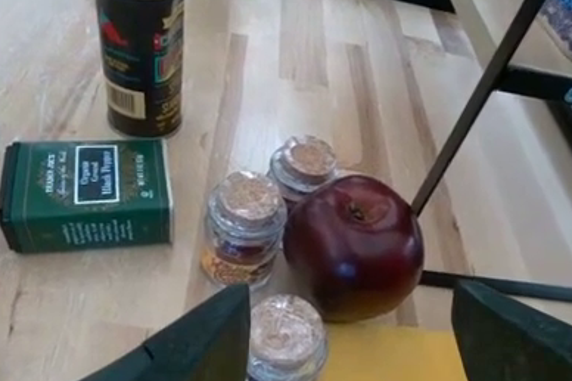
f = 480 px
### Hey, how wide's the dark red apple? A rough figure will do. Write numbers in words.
Six centimetres

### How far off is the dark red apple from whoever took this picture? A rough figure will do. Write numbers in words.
Twenty-one centimetres

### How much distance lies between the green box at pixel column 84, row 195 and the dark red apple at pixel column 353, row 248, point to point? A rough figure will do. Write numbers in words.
Fourteen centimetres

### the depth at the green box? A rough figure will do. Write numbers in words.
Twenty-four centimetres

